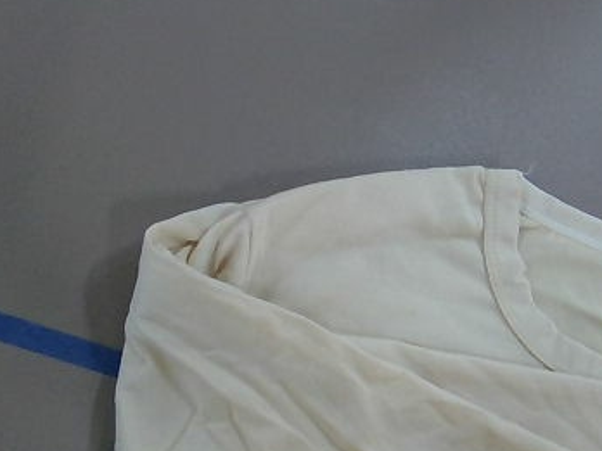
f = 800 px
<question>What is the distance between the camera and the spot at (x=156, y=127)?</question>
<answer>330 millimeters</answer>
<question>What's the range from the camera to the spot at (x=542, y=374)?</question>
<answer>359 millimeters</answer>
<question>Give an estimate of the distance between the spot at (x=334, y=113) and the spot at (x=542, y=374).</question>
<answer>147 millimeters</answer>
<question>How far back from the lens is the spot at (x=466, y=268)?</question>
<answer>361 millimeters</answer>
<question>How much further from the camera does the spot at (x=466, y=322) appear to be than the spot at (x=127, y=398)?</question>
<answer>57 millimeters</answer>
